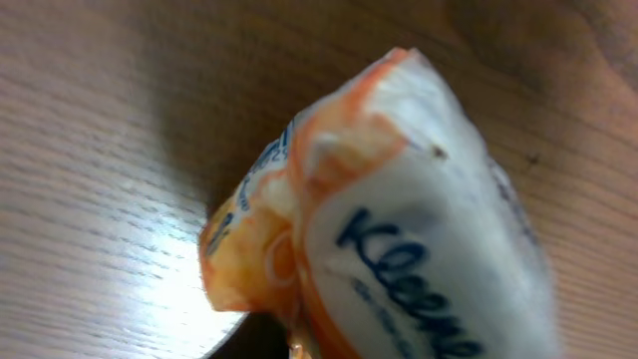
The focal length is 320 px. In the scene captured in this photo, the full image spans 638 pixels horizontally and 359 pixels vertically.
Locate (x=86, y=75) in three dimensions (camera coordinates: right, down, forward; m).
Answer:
(-0.052, -0.023, 0.070)

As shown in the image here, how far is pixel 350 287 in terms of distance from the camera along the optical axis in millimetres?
63

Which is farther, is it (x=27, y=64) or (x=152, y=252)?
(x=152, y=252)

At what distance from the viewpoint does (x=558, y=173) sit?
0.098 metres

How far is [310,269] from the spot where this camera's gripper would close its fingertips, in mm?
34

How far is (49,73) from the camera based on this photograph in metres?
0.069

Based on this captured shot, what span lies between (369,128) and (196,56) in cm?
4.2

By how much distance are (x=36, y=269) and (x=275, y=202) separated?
0.071 m

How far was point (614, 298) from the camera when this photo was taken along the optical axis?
0.125 m

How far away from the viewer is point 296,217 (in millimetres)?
68

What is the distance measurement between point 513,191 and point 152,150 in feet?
0.338

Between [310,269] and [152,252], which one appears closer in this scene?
[310,269]

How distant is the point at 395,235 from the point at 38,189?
3.37 inches

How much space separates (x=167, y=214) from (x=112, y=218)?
0.014m

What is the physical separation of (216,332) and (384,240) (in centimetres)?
7.1

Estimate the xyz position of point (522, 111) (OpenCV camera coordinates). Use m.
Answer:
(0.056, -0.019, 0.089)

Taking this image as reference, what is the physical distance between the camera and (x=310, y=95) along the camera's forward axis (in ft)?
0.260

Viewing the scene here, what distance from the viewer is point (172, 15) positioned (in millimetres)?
68

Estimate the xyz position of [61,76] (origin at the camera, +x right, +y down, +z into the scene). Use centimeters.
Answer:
(-5.7, -2.3, 7.0)

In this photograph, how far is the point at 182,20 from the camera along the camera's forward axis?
6.9 centimetres

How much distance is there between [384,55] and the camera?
78 mm

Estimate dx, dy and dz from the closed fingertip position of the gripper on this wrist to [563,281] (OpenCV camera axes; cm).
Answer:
(9.0, 0.3, 2.2)

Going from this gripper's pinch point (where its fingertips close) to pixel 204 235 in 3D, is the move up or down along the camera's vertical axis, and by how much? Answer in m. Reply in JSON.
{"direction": "up", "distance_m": 0.019}

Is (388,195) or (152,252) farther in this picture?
(152,252)

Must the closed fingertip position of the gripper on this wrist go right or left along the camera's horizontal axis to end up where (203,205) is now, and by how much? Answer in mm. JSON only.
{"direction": "left", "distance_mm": 30}
